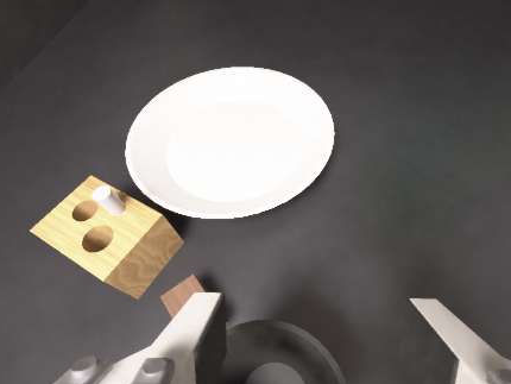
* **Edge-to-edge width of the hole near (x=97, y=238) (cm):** 2.3 centimetres
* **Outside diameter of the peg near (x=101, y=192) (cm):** 1.3 centimetres
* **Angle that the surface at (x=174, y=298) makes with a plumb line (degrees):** 90 degrees
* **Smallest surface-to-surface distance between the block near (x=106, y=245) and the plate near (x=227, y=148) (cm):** 1.3 centimetres
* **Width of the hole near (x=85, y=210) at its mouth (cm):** 2.0 centimetres
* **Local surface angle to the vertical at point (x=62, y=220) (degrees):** 90 degrees
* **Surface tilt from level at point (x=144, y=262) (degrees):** 90 degrees
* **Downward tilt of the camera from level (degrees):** 54 degrees
